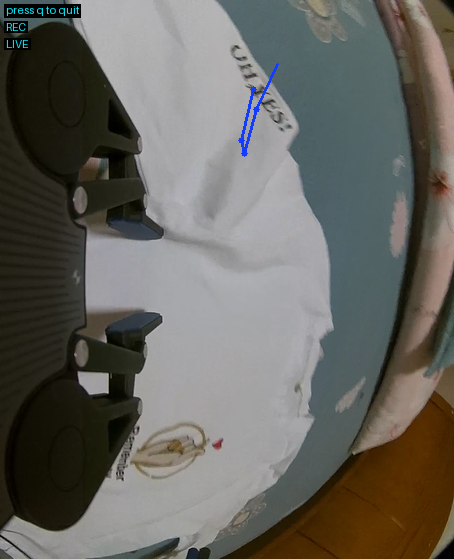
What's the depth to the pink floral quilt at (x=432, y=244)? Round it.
48 cm
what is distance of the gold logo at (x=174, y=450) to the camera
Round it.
21 cm
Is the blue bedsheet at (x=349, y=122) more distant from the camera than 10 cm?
Yes
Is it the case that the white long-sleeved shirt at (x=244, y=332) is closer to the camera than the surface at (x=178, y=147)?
No
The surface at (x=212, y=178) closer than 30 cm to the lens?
Yes
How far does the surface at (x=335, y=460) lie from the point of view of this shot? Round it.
64 cm
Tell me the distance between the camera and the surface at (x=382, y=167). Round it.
37 cm
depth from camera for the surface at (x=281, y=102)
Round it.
18 cm
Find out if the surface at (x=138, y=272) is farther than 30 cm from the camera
No
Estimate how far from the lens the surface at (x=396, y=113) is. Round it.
41 cm
